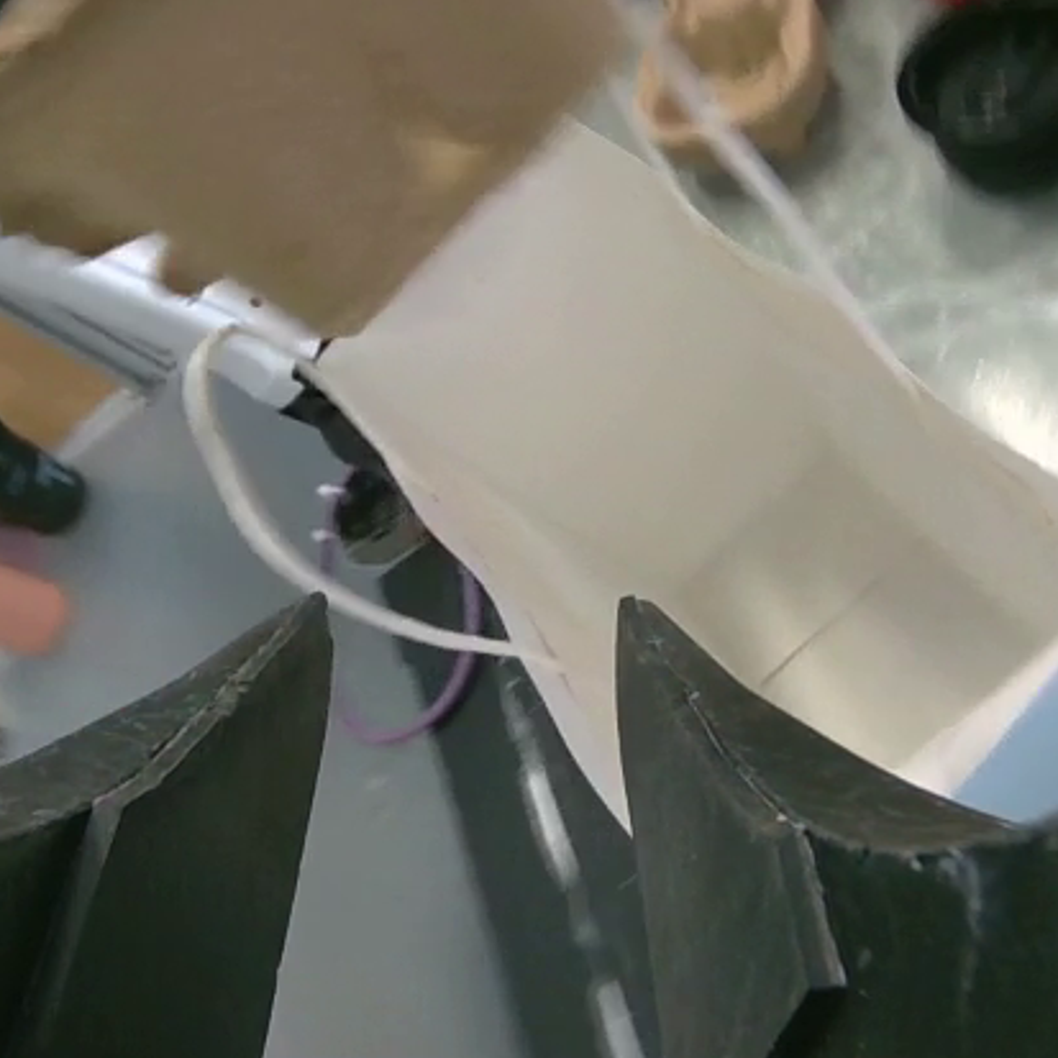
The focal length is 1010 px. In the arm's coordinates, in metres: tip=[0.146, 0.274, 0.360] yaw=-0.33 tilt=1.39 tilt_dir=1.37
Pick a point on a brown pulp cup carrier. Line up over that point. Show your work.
Brown pulp cup carrier: at (288, 80)
Going straight down, the gripper lands at: (970, 870)
Offset right in the image ≈ 0.017 m, ignoring height (the point only appears left of the landing spot because of the viewpoint)
Offset up in the image ≈ 0.044 m
Image right, in the arm's axes = (cos(yaw), sin(yaw)) = (cos(-0.33), sin(-0.33)) = (0.946, -0.324)
Image up, in the arm's axes = (-sin(yaw), cos(yaw)) = (0.324, 0.946)
Move = offset right * image right + offset up * image up = 0.017 * (0.946, -0.324) + 0.044 * (0.324, 0.946) = (0.030, 0.036) m
Target = tip + move = (0.146, 0.274) + (0.030, 0.036) = (0.176, 0.310) m
Length of the move = sqrt(0.030^2 + 0.036^2) = 0.047 m
Already lined up (within 0.02 m)? 0.047 >= 0.02, so no
